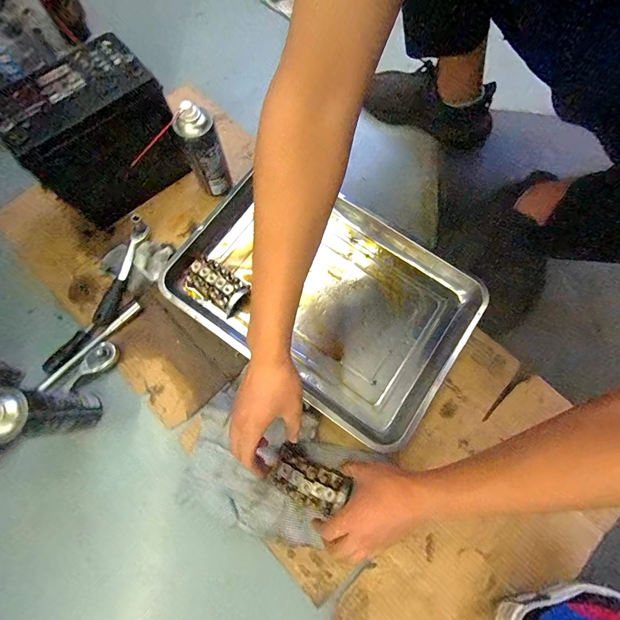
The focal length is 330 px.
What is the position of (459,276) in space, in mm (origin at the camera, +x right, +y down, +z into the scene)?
(268, -59, 588)

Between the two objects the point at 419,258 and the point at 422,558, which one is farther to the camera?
the point at 419,258

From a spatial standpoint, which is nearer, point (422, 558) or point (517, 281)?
point (422, 558)

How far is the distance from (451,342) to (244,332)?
1.164 ft

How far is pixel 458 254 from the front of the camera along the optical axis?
654 millimetres

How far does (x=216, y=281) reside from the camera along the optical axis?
566 millimetres

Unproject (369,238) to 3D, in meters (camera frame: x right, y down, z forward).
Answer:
(0.114, -0.137, 0.630)

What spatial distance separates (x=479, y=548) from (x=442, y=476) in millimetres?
231

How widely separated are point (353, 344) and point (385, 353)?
0.06 m

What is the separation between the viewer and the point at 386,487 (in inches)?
16.06

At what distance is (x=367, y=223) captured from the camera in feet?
2.08

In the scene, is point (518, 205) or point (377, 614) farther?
point (518, 205)

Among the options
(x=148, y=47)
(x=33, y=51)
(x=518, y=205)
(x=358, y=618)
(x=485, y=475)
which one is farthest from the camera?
(x=148, y=47)

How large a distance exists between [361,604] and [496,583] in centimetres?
20.0

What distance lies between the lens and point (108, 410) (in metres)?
0.54

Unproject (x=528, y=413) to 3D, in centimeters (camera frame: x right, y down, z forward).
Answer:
(36.2, 17.2, 54.4)

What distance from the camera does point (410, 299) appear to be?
59.8 cm

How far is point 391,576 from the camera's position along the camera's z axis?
1.575ft

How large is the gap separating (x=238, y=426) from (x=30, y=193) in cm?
63.3

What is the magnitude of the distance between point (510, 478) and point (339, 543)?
0.759 ft

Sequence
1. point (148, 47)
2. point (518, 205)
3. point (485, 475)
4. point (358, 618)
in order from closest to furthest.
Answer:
point (485, 475)
point (358, 618)
point (518, 205)
point (148, 47)

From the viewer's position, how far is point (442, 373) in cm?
51.7

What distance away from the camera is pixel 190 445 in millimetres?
526
